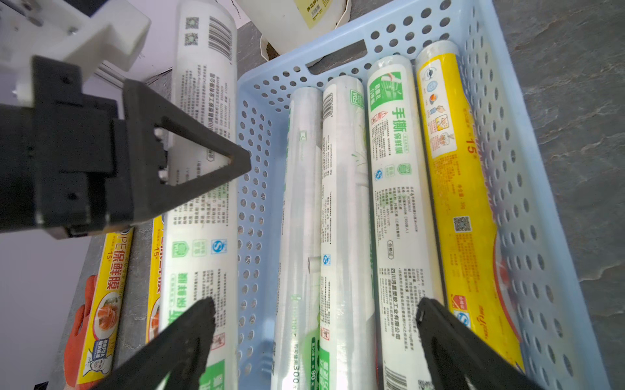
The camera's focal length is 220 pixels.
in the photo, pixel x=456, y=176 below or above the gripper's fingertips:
Above.
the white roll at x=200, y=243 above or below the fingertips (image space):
Above.
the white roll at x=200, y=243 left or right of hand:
Left.
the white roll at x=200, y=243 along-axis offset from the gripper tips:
5 centimeters.
